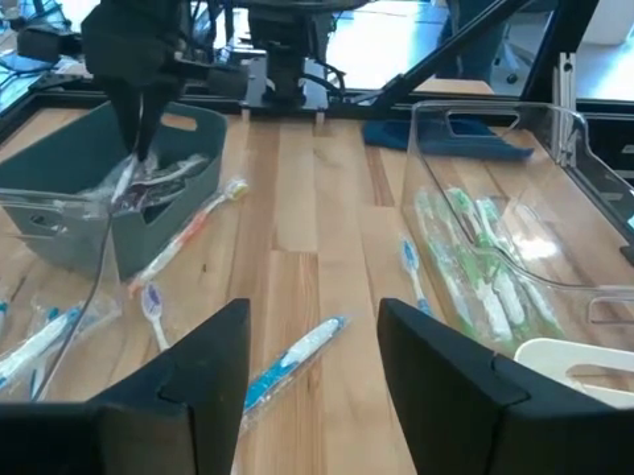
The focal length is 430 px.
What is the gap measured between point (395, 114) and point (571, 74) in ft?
0.747

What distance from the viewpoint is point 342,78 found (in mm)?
654

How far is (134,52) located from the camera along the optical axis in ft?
0.936

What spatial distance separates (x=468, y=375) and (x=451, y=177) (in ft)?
1.606

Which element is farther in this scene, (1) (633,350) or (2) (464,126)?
(2) (464,126)

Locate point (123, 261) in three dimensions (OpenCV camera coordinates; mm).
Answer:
(-158, 20, 338)

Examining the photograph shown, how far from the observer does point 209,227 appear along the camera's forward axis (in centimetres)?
42.1

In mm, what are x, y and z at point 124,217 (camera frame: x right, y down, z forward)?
(-143, -15, 308)

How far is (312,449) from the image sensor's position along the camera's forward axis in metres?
0.265

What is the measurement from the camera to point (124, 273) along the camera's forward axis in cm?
34.8

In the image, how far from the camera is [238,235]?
1.359 ft

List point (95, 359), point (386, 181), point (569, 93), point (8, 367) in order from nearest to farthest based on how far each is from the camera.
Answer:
point (8, 367)
point (95, 359)
point (386, 181)
point (569, 93)

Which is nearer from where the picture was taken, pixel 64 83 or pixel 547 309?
pixel 547 309

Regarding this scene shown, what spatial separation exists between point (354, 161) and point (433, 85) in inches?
10.66

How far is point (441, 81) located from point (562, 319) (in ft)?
1.642

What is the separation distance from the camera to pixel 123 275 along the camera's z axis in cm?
34.7

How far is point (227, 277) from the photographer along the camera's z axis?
1.215 feet

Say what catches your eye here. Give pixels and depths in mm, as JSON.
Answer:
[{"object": "blue toothbrush", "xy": [291, 366], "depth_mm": 305}]
